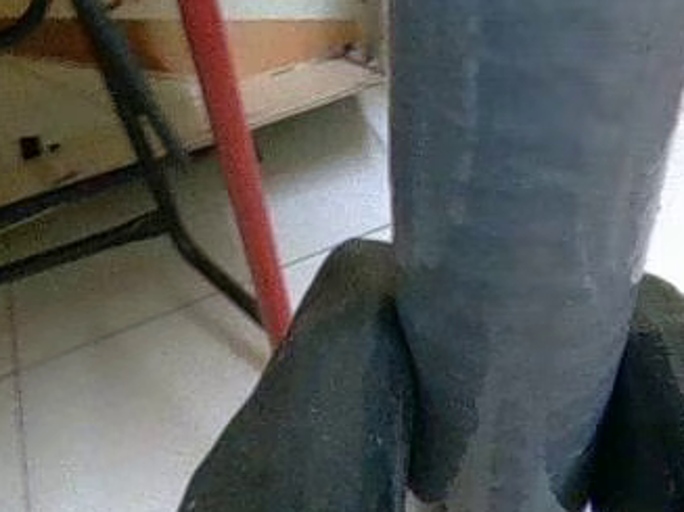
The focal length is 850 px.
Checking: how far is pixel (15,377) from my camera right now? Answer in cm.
108.6 cm
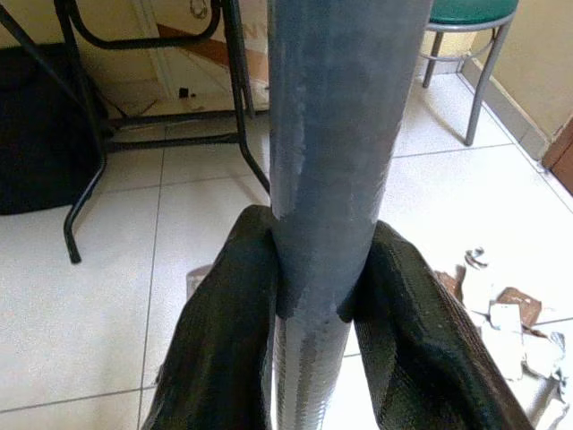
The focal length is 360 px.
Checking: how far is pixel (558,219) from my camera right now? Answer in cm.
94.0 cm
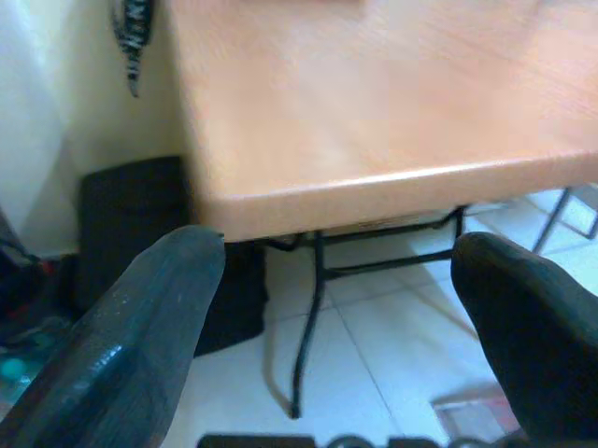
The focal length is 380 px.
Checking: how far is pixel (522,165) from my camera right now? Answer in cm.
18.9 cm
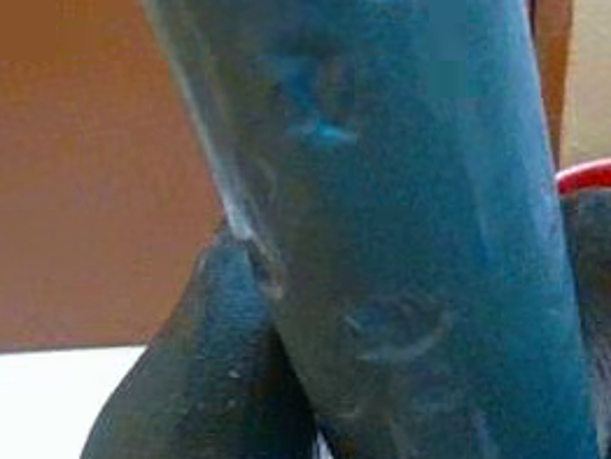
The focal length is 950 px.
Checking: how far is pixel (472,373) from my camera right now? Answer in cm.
6.0 cm
